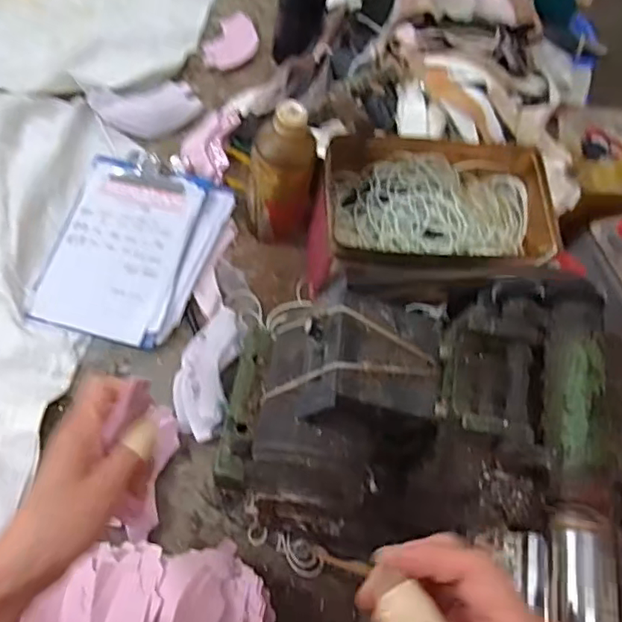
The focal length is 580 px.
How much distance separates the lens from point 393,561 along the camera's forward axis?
0.251m

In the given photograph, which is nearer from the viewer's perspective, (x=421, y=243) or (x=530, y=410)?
(x=530, y=410)

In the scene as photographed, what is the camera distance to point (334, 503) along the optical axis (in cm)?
43.9

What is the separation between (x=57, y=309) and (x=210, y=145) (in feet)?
0.922

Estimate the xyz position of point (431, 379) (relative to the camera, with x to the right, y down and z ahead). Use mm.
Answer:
(87, 50, 439)

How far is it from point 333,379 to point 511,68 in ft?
1.945

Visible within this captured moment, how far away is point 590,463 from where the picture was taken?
0.369 meters

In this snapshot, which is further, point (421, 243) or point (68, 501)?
point (421, 243)

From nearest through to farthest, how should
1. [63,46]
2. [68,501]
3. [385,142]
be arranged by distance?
[68,501]
[385,142]
[63,46]

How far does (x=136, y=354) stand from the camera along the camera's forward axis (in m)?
0.609

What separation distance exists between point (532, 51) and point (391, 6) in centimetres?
21.9

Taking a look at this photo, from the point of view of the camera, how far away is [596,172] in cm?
130.7

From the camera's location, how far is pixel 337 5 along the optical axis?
2.661 feet

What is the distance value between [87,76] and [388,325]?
538 mm

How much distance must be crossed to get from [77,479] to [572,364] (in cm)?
31.4

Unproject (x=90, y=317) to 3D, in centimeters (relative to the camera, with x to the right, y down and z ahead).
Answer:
(-24.3, 0.7, 61.6)

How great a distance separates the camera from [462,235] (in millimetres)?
603

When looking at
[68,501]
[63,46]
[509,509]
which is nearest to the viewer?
[68,501]

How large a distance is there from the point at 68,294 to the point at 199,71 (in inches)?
14.64

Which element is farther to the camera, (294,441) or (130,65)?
(130,65)

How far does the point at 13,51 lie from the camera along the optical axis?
2.453 ft

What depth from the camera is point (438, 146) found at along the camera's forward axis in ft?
2.221

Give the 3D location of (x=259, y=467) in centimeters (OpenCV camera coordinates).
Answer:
(-4.1, 12.2, 45.5)
